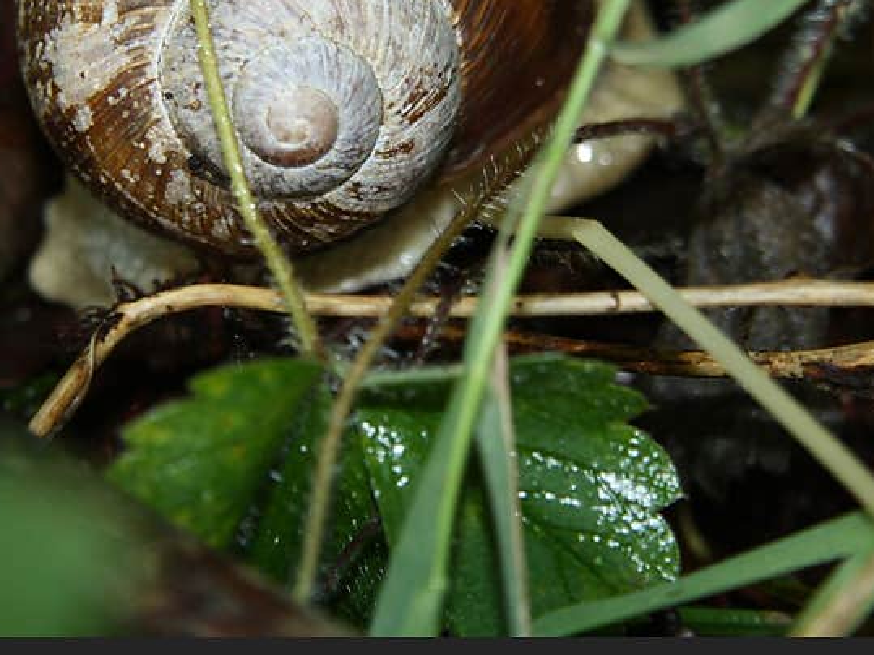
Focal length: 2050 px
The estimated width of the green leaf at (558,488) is 21 mm.
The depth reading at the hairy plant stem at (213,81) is 140 mm.
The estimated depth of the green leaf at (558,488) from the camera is 137 mm.
